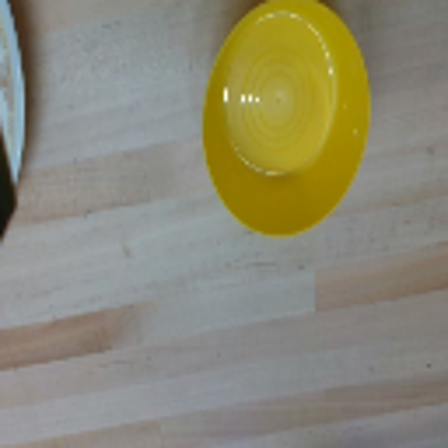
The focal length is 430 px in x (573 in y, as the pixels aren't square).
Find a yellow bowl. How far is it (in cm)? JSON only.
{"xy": [288, 110], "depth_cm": 33.8}
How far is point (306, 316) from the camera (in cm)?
39.8
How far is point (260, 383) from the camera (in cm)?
42.3
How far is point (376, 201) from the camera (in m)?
0.361
